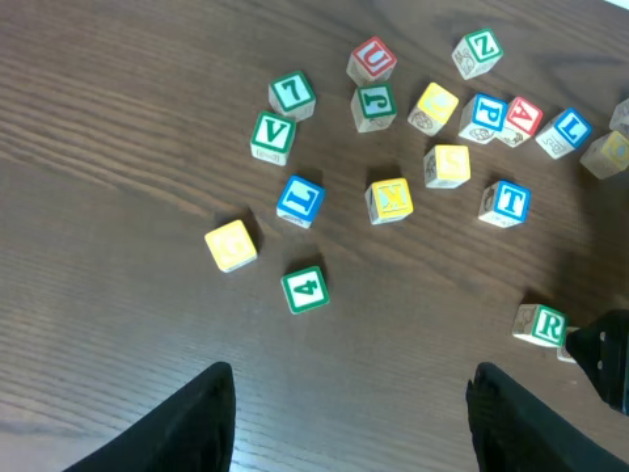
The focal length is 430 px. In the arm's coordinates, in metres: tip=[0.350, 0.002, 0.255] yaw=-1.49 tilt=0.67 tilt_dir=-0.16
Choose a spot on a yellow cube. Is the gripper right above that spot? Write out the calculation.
Yellow cube: pixel (231, 244)
Going straight down, the gripper lands at: (287, 336)
Gap right in the image: about -0.047 m
Gap up in the image: about 0.070 m
Image right, in the arm's axes = (cos(yaw), sin(yaw)) = (cos(-1.49), sin(-1.49)) = (0.081, -0.997)
Image up, in the arm's axes = (-sin(yaw), cos(yaw)) = (0.997, 0.081)
Move = gap right * image right + gap up * image up = -0.047 * (0.081, -0.997) + 0.070 * (0.997, 0.081) = (0.066, 0.053) m
Goal = tip + move = (0.350, 0.002) + (0.066, 0.053) = (0.416, 0.055) m
Distance to move = sqrt(0.066^2 + 0.053^2) = 0.085 m
Lined up (within 0.02 m)? 0.085 >= 0.02, so no
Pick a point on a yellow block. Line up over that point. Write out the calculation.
Yellow block: pixel (438, 102)
Going straight down, the gripper lands at: (287, 336)
Gap right in the image: about 0.122 m
Gap up in the image: about 0.201 m
Image right, in the arm's axes = (cos(yaw), sin(yaw)) = (cos(-1.49), sin(-1.49)) = (0.081, -0.997)
Image up, in the arm's axes = (-sin(yaw), cos(yaw)) = (0.997, 0.081)
Move = gap right * image right + gap up * image up = 0.122 * (0.081, -0.997) + 0.201 * (0.997, 0.081) = (0.210, -0.105) m
Goal = tip + move = (0.350, 0.002) + (0.210, -0.105) = (0.560, -0.103) m
Distance to move = sqrt(0.210^2 + (-0.105)^2) = 0.235 m
Lined up already (within 0.02 m)? 0.235 >= 0.02, so no
